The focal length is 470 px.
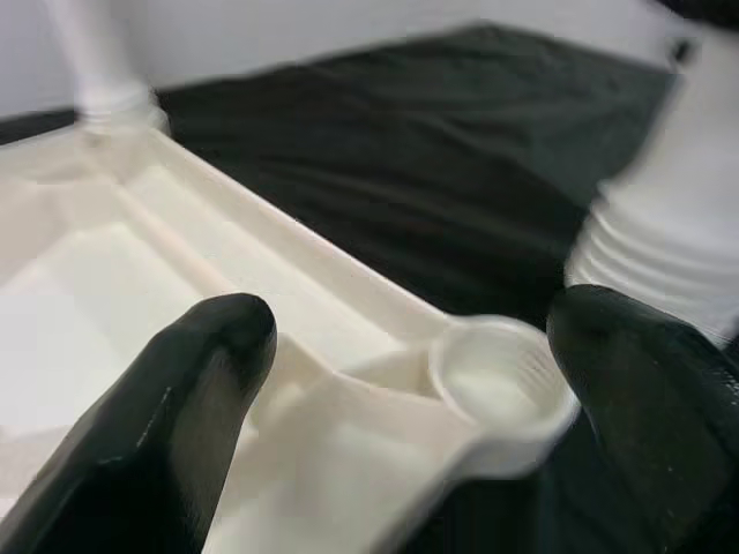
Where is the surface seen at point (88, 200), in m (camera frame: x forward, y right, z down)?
(0.316, -0.197, -0.049)

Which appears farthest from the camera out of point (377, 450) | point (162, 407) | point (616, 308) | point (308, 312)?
point (308, 312)

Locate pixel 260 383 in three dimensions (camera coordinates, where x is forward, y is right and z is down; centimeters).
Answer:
(9.2, -2.3, 2.2)

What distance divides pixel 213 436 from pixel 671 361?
0.068m

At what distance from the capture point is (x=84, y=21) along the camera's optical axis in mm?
320

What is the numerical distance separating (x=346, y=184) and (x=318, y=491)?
0.810 ft

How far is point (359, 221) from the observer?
336mm

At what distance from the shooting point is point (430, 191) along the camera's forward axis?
370 millimetres

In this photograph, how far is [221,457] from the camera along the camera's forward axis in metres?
0.073

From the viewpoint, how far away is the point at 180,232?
302mm

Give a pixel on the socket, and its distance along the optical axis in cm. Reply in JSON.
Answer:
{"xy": [497, 382], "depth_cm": 21.2}

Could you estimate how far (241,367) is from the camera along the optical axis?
3.31 inches

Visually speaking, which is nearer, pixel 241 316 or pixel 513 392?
pixel 241 316

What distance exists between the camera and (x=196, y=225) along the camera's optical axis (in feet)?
1.013

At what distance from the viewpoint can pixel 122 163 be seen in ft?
1.142

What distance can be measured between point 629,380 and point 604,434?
0.044 ft

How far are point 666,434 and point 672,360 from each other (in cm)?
1.0

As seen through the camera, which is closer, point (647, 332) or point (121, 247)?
point (647, 332)
